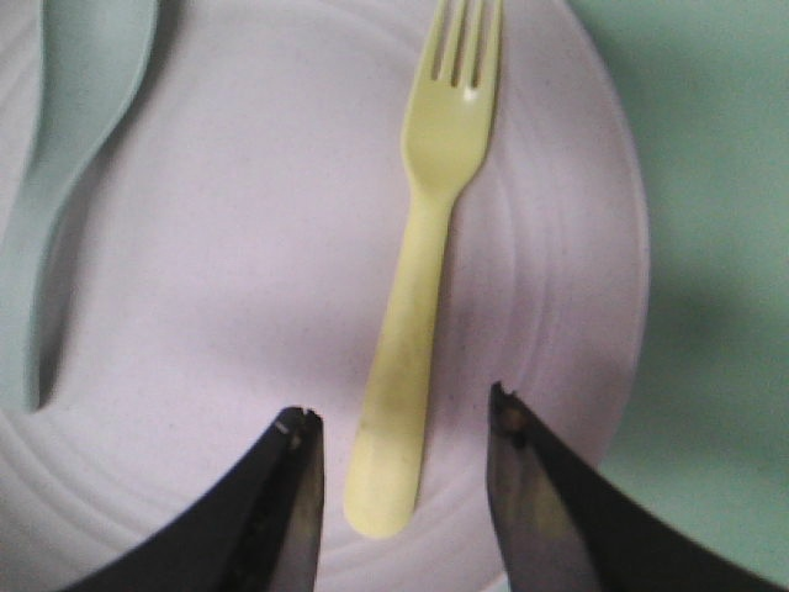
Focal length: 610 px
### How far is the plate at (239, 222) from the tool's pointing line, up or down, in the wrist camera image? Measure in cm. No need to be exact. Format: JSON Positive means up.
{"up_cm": 2}

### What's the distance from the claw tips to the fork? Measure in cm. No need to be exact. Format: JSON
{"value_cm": 10}

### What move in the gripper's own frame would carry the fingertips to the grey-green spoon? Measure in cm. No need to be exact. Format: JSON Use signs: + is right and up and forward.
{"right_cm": -9, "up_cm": 7, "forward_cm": 9}

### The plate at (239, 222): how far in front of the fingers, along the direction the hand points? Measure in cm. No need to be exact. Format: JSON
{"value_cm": 8}

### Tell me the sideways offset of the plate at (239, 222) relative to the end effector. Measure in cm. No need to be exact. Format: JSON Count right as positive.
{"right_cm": -5}

